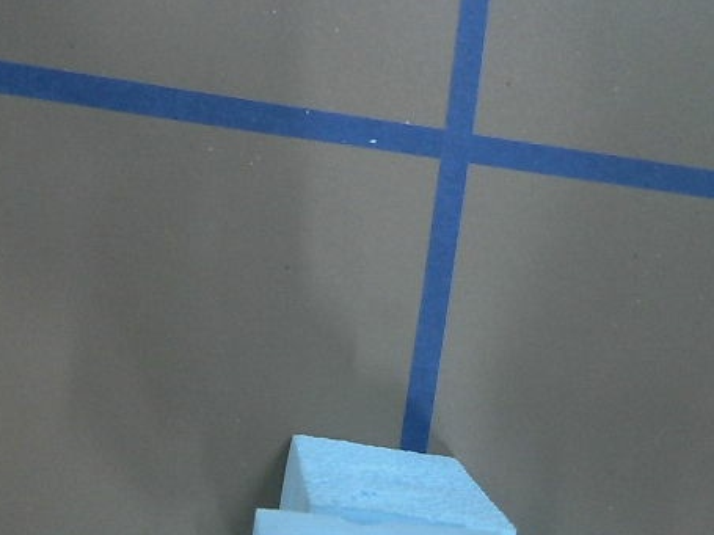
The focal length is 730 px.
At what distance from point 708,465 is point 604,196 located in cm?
10.9

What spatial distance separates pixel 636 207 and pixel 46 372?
0.208m

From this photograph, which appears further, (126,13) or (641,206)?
(641,206)

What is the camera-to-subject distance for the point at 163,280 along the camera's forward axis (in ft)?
0.773

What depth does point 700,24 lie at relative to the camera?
0.258 metres

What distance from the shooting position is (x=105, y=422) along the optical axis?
0.777 ft

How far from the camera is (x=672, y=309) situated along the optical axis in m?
0.267

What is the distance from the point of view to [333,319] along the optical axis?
0.808 ft

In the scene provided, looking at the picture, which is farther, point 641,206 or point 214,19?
point 641,206

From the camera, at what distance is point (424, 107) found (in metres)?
0.245

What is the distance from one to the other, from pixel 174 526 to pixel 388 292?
106 mm

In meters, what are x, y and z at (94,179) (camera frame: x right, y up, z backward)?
(-0.083, 0.028, -0.229)

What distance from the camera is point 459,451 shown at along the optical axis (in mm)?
258

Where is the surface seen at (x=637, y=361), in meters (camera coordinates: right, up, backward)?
(0.101, -0.034, -0.267)

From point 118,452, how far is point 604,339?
0.172 m

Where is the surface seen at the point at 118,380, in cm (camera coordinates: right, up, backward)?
(-7.8, -3.7, -23.6)

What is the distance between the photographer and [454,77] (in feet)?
0.805

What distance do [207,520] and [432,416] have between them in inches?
3.29

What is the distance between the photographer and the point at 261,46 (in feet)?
0.767

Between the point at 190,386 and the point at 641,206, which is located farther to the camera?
the point at 641,206

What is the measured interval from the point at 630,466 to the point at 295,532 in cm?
14.9
